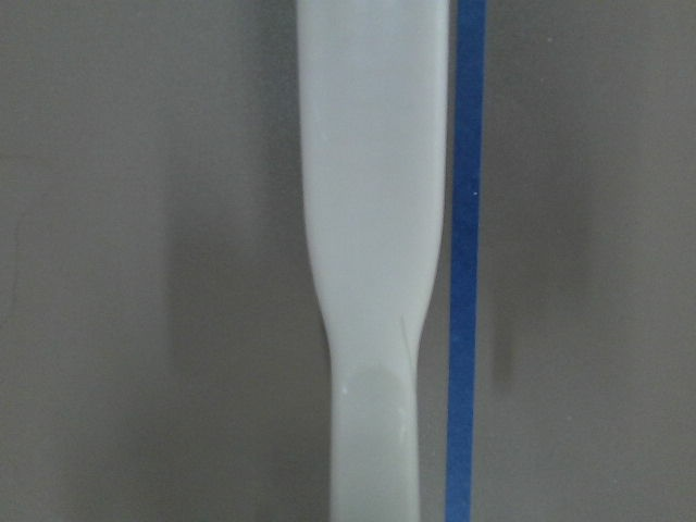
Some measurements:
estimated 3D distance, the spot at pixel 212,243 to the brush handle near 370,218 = 0.072 m
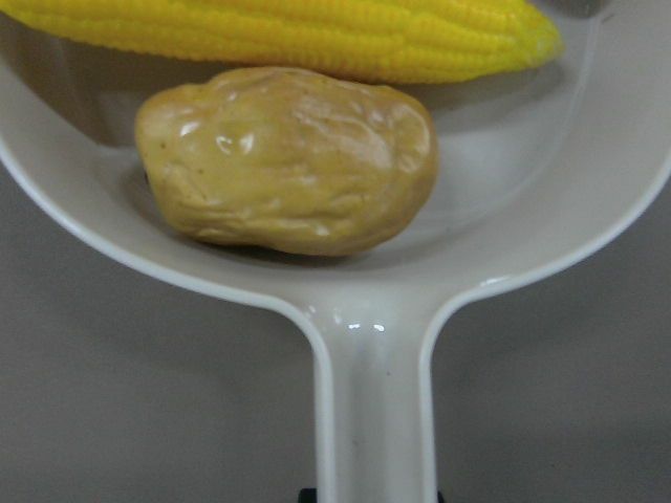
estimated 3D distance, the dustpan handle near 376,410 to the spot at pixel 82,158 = 0.119 m
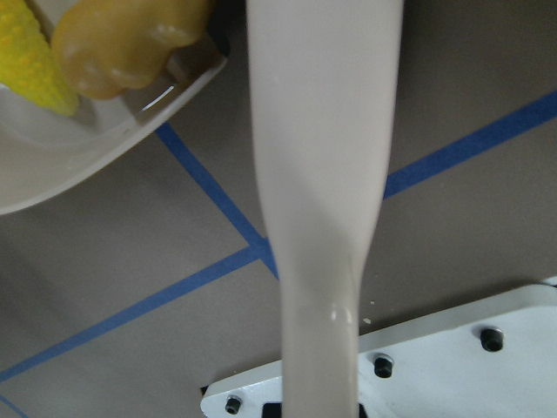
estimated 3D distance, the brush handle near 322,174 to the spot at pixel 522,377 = 0.170 m
